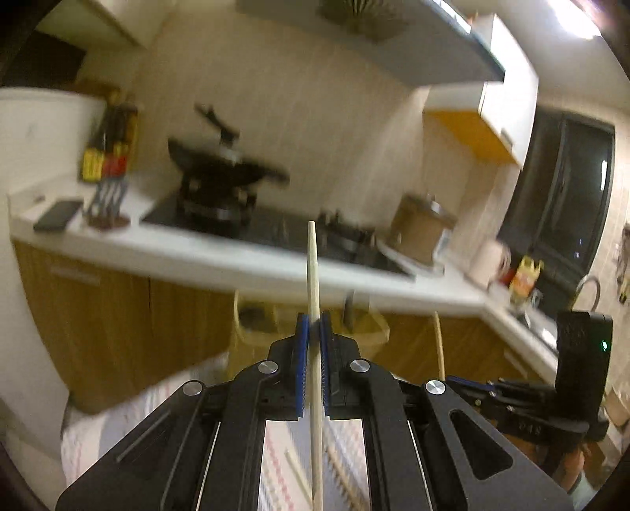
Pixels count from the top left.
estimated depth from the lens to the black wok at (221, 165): 47.1 cm.
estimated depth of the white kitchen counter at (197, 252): 37.0 cm.
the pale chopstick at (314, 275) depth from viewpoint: 13.6 cm.
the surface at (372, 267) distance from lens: 62.8 cm.
